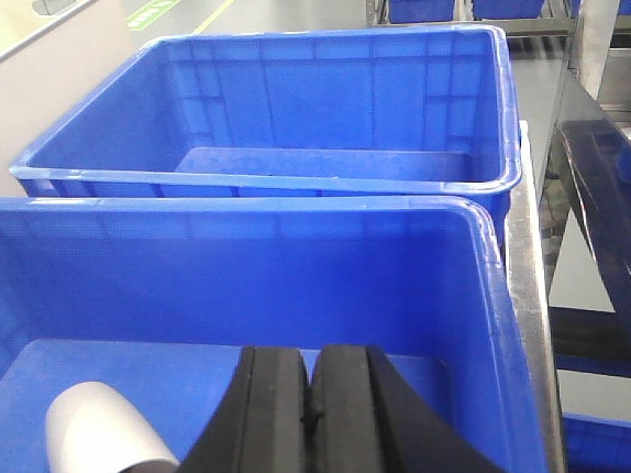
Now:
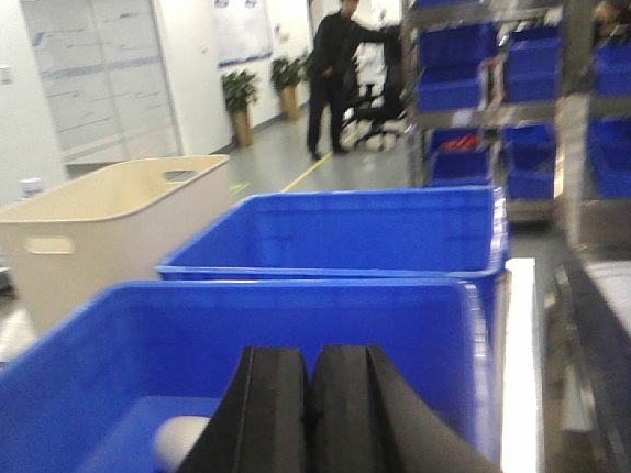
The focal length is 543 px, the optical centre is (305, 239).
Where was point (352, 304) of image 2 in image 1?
[304, 234]
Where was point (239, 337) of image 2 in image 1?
[143, 274]
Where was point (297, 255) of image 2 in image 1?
[230, 121]
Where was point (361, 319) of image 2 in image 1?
[317, 254]
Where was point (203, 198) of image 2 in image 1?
[87, 46]
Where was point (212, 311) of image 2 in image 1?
[99, 242]
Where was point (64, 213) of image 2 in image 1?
out of view
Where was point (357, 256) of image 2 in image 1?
[308, 123]
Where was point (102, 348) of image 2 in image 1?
out of view
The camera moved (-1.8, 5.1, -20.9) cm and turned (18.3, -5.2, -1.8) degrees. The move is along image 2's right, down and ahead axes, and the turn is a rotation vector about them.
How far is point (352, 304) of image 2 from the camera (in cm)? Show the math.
Same point in image 1: (304, 234)
Lens distortion: small
Without the rotation = (304, 234) rotated by (-18.3, 5.2, 1.8) degrees = (352, 414)
Shift in y = 414 − 304 = 110 px
Pixels from centre = 414 − 239 = 175 px
Depth = (focal length × move down − pixels from centre × move ahead) ÷ shift = (543 × 5.1 − 175 × (-20.9)) ÷ 110 = (2769.3 − (-3657.5)) ÷ 110 = 6426.8 ÷ 110 = 58.4 cm
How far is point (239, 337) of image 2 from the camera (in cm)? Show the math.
Same point in image 1: (143, 274)
Lens distortion: small
Without the rotation = (143, 274) rotated by (-18.3, 5.2, 1.8) degrees = (182, 450)
Shift in y = 450 − 337 = 113 px
Pixels from centre = 450 − 239 = 211 px
Depth = (focal length × move down − pixels from centre × move ahead) ÷ shift = (543 × 5.1 − 211 × (-20.9)) ÷ 113 = (2769.3 − (-4409.9)) ÷ 113 = 7179.2 ÷ 113 = 63.5 cm
